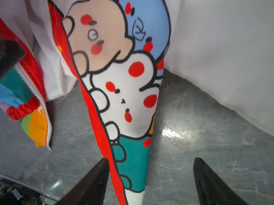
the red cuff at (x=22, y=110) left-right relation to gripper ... Left
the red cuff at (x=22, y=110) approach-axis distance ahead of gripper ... 120mm
